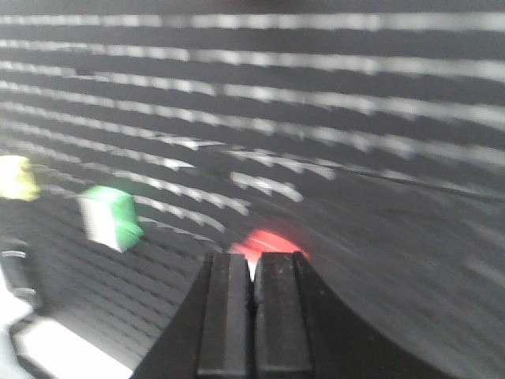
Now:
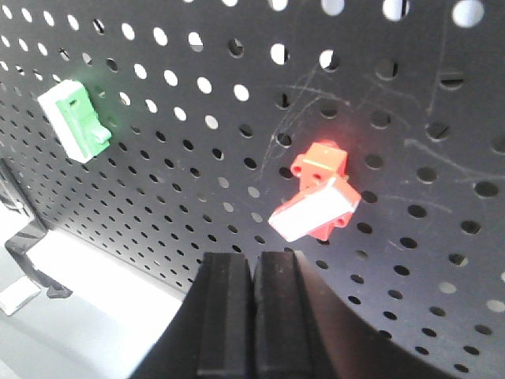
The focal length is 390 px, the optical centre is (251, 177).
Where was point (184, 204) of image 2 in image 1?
hidden
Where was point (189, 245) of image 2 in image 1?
hidden
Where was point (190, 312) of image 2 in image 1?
on the gripper
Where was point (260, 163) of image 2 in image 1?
hidden
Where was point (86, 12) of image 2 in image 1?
[142, 147]
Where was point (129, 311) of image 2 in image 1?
out of view
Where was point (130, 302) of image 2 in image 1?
out of view
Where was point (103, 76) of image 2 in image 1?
[144, 189]
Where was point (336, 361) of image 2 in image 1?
on the gripper
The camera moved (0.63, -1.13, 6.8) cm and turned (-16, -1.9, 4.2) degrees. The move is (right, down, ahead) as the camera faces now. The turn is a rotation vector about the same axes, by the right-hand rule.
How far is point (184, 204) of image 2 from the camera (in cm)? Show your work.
Match in image 1: hidden, so can't triangulate
Depth ≈ 22.0 cm
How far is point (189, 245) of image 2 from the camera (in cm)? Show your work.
Match in image 1: hidden, so can't triangulate
Depth ≈ 24.5 cm
